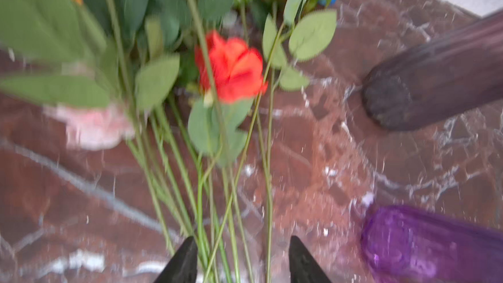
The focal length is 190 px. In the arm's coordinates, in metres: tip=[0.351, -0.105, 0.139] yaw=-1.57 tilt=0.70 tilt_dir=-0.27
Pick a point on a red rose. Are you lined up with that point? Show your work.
Red rose: pixel (229, 67)
Where the gripper would land if lowered straight down: (215, 209)
Offset right in the image ≈ 0.004 m
Offset up in the image ≈ 0.126 m
Image right, in the arm's axes = (cos(yaw), sin(yaw)) = (cos(-1.57), sin(-1.57)) = (0.001, -1.000)
Image up, in the arm's axes = (-sin(yaw), cos(yaw)) = (1.000, 0.001)
Move = offset right * image right + offset up * image up = 0.004 * (0.001, -1.000) + 0.126 * (1.000, 0.001) = (0.126, -0.004) m
Target = tip + move = (0.351, -0.105) + (0.126, -0.004) = (0.477, -0.109) m
Distance to move = sqrt(0.126^2 + (-0.004)^2) = 0.126 m
Lined up (within 0.02 m)? 0.126 >= 0.02, so no
